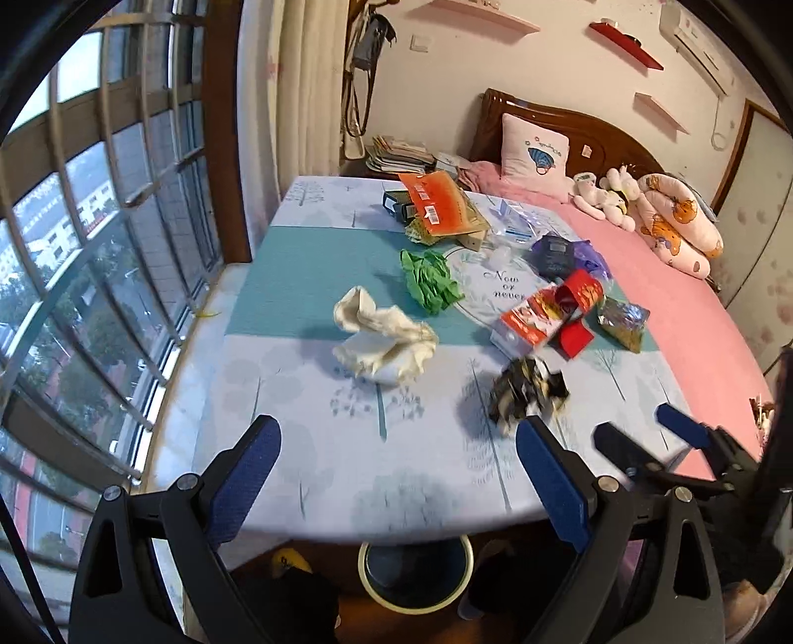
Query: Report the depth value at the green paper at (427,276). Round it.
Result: 13 inches
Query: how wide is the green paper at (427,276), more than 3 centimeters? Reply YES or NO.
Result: YES
